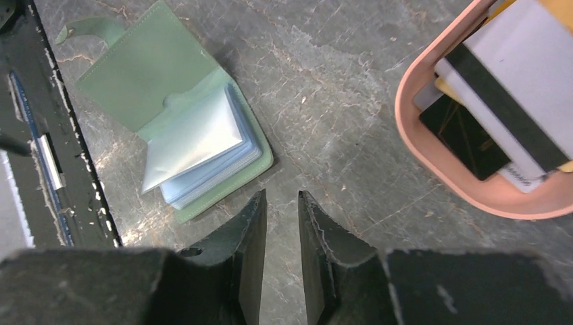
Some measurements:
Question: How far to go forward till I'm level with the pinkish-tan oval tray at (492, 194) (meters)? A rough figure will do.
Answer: 0.01 meters

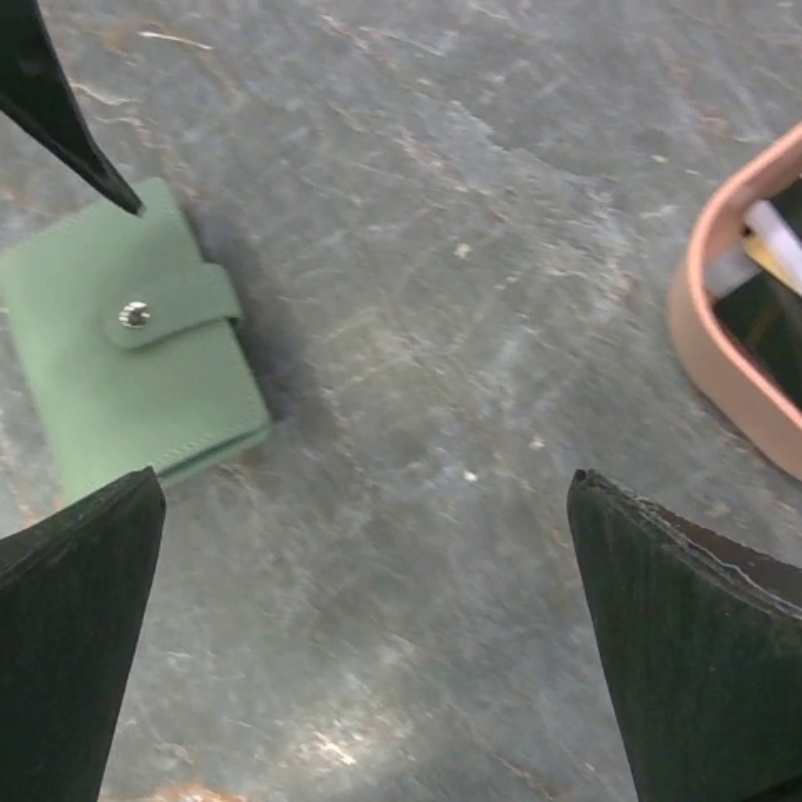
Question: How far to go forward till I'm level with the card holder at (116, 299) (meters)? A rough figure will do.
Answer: 0.10 meters

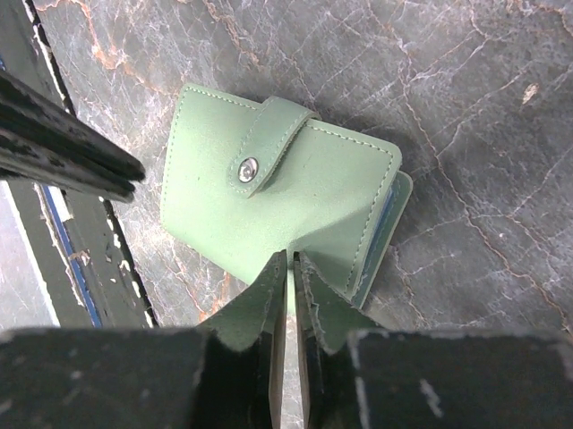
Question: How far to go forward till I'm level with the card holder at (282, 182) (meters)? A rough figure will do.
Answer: 0.02 meters

